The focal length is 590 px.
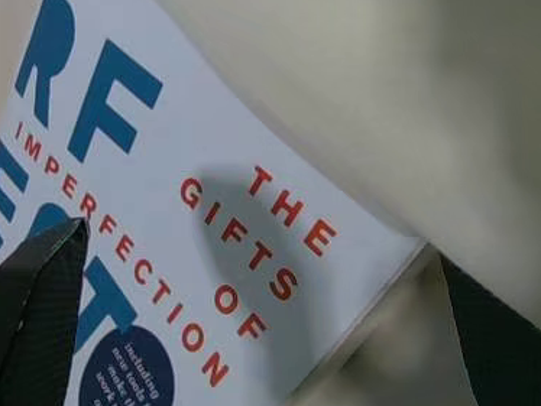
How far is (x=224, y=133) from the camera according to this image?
0.430 feet

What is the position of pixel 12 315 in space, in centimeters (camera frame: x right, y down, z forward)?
(-3.4, 1.5, 7.5)

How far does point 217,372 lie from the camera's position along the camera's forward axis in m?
0.14

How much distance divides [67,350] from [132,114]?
0.07 meters

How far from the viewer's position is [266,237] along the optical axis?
0.423 feet

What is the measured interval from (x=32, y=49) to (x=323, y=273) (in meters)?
0.12

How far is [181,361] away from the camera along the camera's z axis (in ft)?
0.49

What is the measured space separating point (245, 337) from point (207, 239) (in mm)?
24

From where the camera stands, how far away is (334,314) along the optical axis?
121 millimetres

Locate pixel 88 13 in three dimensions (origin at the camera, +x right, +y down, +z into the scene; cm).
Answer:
(-5.1, -5.4, 15.7)

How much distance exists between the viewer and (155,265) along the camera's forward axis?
152 mm

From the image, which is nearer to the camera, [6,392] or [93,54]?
[6,392]

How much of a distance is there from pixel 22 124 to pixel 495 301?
0.513 ft

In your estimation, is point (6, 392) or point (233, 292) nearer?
point (6, 392)

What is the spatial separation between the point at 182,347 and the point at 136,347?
18 millimetres

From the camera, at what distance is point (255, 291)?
133 mm

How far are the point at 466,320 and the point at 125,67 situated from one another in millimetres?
105

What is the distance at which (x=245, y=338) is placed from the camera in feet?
0.45

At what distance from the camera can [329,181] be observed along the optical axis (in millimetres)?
117

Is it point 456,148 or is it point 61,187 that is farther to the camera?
point 61,187

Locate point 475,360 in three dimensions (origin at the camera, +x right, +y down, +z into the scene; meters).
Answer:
(0.030, 0.023, 0.090)
